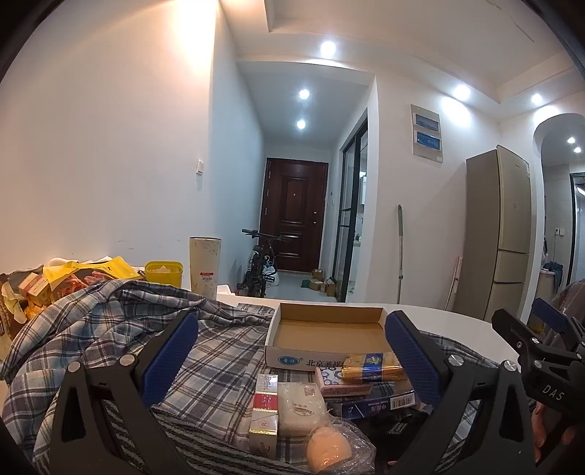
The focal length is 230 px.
camera depth of the white pouch @ (298, 407): 8 in.
camera depth of the tall beige cup @ (205, 267): 20 in.
the red-and-white carton @ (265, 415) camera depth: 6 in.
